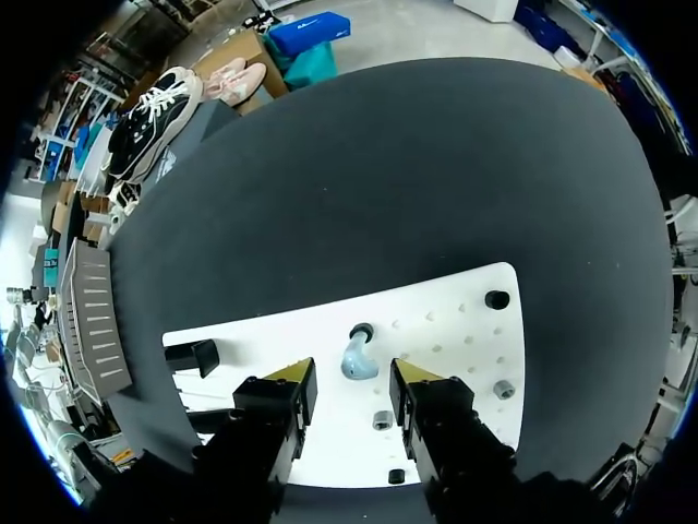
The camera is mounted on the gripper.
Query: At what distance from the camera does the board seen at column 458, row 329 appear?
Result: 12.1 centimeters
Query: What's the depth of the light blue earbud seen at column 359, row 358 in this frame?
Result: 9.9 centimeters
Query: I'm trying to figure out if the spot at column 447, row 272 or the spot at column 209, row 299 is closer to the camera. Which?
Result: the spot at column 447, row 272
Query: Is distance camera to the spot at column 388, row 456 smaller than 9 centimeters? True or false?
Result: false
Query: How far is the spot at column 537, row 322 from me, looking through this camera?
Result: 11.8 centimeters
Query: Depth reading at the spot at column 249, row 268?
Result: 15.3 centimeters
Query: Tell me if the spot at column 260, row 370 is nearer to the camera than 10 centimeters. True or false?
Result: false
